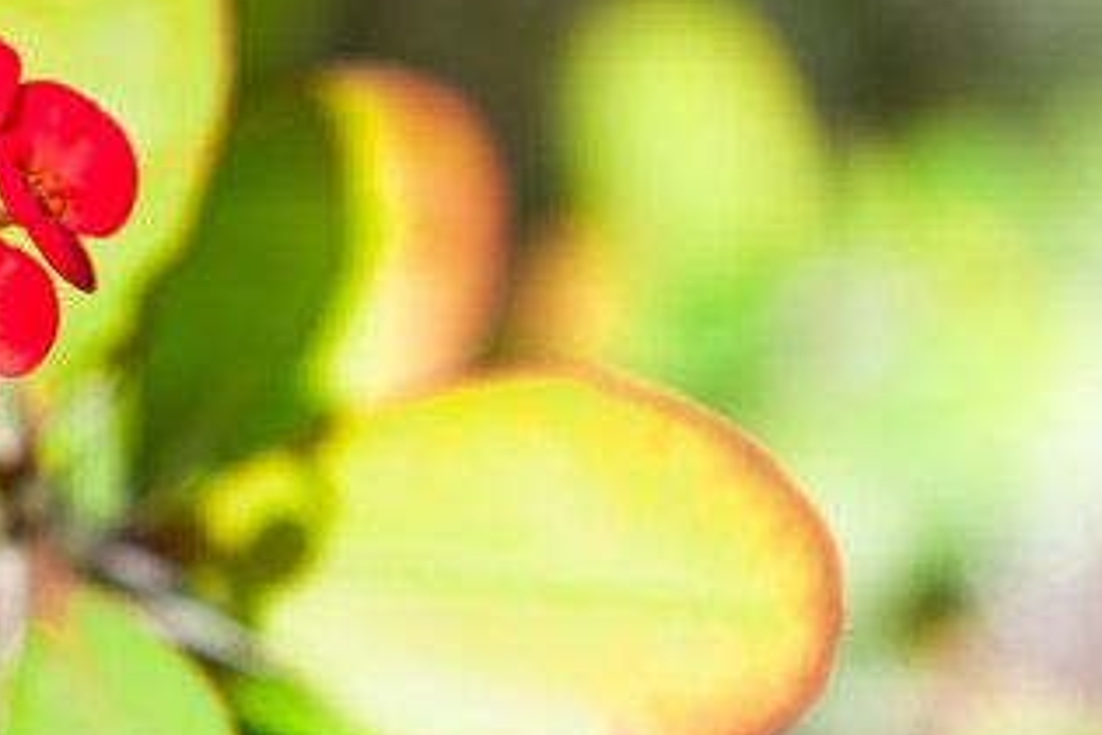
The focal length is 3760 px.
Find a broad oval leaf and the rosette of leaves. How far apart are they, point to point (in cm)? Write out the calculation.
Broad oval leaf: pixel (557, 589), depth ≈ 26.5 cm
Rosette of leaves: pixel (71, 593), depth ≈ 27.1 cm
Offset across the image ≈ 3.4 cm
Depth offset = 27.1 - 26.5 = 0.6 cm
Distance = sqrt(offset across the image^2 + depth offset^2) = sqrt(3.4^2 + 0.6^2) = 3.5 cm
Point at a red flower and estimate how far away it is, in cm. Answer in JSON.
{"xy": [64, 173], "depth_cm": 24.2}
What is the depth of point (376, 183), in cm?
28.9
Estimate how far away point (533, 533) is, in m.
0.266
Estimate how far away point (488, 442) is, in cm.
26.7
